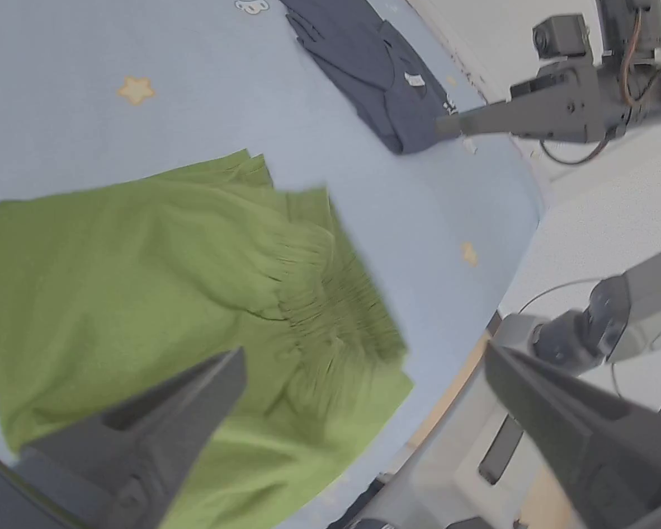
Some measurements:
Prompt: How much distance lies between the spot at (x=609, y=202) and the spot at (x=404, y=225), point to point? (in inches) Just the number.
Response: 23.6

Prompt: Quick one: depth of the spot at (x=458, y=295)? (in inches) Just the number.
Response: 13.9

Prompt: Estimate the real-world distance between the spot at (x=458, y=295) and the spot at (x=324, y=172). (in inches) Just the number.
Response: 9.0

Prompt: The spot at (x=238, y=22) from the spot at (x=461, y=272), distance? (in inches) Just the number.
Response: 18.0

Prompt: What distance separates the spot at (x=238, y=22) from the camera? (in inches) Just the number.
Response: 11.8

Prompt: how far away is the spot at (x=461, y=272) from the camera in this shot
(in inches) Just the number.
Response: 14.4

